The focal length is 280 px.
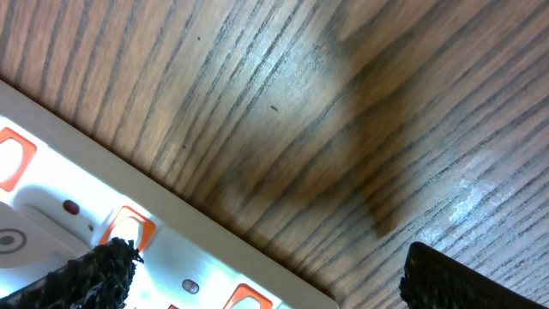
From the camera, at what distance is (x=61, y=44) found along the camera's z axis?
10.9 centimetres

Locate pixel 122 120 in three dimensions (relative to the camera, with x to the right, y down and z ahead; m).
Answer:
(-0.063, -0.014, 0.116)

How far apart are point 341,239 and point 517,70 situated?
81 millimetres

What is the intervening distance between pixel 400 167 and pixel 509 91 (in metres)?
0.039

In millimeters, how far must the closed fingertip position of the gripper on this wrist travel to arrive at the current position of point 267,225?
24

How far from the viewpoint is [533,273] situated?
103 millimetres

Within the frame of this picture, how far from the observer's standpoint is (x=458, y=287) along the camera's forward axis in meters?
0.070

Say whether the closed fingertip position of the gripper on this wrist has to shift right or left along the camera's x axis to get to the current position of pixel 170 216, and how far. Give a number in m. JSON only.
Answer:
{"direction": "left", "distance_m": 0.040}

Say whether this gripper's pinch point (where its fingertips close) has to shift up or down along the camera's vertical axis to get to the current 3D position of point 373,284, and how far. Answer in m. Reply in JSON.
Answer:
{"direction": "down", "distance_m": 0.021}

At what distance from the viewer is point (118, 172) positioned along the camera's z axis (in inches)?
4.46

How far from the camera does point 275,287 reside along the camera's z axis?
0.360 feet

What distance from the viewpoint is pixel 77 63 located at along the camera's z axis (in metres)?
0.111

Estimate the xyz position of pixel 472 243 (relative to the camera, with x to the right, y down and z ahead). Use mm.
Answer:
(75, 34, 104)

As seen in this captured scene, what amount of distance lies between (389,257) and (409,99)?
0.064m

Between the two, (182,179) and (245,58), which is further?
(182,179)

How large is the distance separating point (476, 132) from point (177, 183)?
0.373 feet

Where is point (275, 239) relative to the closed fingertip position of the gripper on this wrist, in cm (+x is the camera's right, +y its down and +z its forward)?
(0.2, 0.3, 2.5)

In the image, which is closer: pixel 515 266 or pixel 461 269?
pixel 461 269

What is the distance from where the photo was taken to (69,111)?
119 millimetres

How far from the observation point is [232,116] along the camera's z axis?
0.105m

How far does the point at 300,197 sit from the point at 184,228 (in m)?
0.048

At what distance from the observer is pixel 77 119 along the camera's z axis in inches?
4.72

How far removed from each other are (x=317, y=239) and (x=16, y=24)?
0.491 feet

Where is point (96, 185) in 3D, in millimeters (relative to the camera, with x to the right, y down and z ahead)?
(-67, 12, 105)
